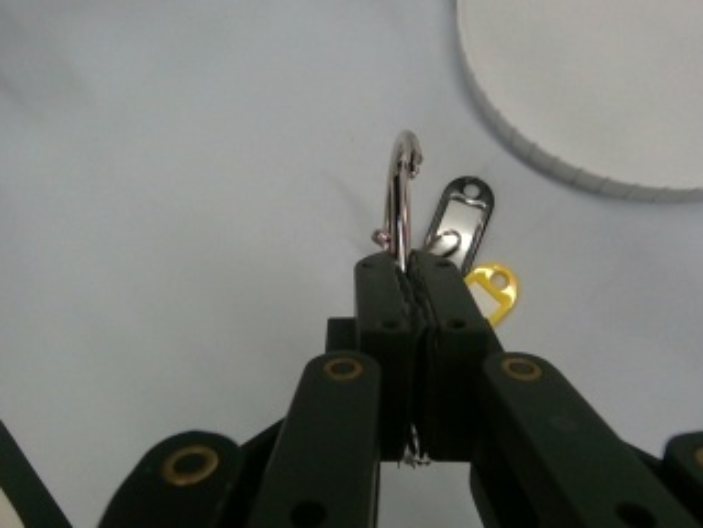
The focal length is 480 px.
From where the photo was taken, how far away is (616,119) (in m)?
0.18

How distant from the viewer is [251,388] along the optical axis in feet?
0.70

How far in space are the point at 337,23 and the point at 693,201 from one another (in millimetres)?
175

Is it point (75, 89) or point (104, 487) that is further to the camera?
point (75, 89)

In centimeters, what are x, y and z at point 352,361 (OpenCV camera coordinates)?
(0.0, 1.5, 7.4)

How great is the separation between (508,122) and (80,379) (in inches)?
9.19

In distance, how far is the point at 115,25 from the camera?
0.869 ft

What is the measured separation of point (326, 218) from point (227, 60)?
10.1cm

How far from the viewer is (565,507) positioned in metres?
0.05

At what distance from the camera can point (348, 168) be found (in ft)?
0.72

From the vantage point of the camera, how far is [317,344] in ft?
0.69

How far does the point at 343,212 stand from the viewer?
216mm

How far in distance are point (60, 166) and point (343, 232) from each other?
0.543 ft

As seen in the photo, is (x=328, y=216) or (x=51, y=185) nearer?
(x=328, y=216)

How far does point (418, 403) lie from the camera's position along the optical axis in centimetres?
8.3

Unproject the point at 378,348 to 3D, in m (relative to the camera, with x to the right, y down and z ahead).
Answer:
(0.005, 0.014, 0.079)

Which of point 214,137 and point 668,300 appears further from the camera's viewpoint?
point 214,137
